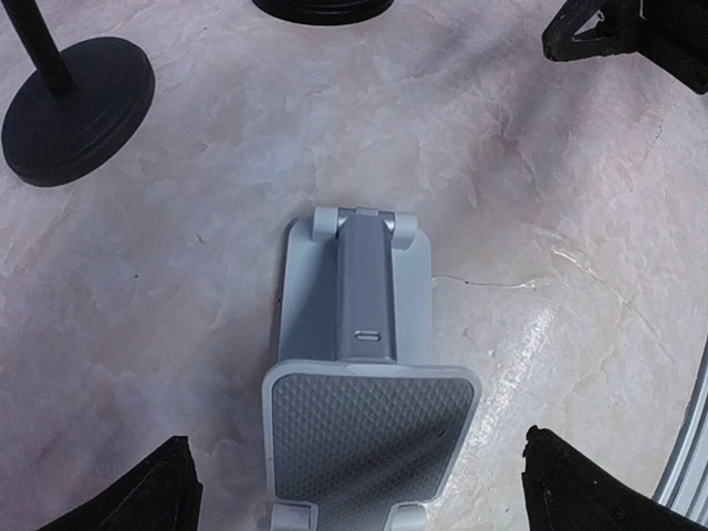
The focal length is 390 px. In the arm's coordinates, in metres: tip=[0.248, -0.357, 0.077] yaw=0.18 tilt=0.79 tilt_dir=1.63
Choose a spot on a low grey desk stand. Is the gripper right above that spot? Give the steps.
Low grey desk stand: at (367, 420)
Spot straight below the gripper: (352, 449)
Offset right in the picture ≈ 0.005 m
Offset up in the picture ≈ 0.009 m
Picture right, in the arm's axes = (cos(yaw), sin(yaw)) = (cos(0.18), sin(0.18)) = (0.984, 0.179)
Picture up, in the arm's axes = (-sin(yaw), cos(yaw)) = (-0.179, 0.984)
Move = offset right × picture right + offset up × picture up = 0.005 × (0.984, 0.179) + 0.009 × (-0.179, 0.984) = (0.003, 0.010) m
Target = tip + move = (0.248, -0.357) + (0.003, 0.010) = (0.251, -0.347) m
Length of the move = √(0.003² + 0.010²) = 0.010 m
Lined up (within 0.02 m)? 0.010 < 0.02, so yes
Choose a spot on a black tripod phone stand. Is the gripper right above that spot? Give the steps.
Black tripod phone stand: at (84, 102)
Spot straight below the gripper: (352, 449)
Offset right in the picture ≈ -0.150 m
Offset up in the picture ≈ 0.168 m
Picture right, in the arm's axes = (cos(yaw), sin(yaw)) = (cos(0.18), sin(0.18)) = (0.984, 0.179)
Picture up, in the arm's axes = (-sin(yaw), cos(yaw)) = (-0.179, 0.984)
Move = offset right × picture right + offset up × picture up = -0.150 × (0.984, 0.179) + 0.168 × (-0.179, 0.984) = (-0.178, 0.138) m
Target = tip + move = (0.248, -0.357) + (-0.178, 0.138) = (0.070, -0.219) m
Length of the move = √((-0.178)² + 0.138²) = 0.225 m
Lined up (within 0.02 m)? 0.225 ≥ 0.02, so no
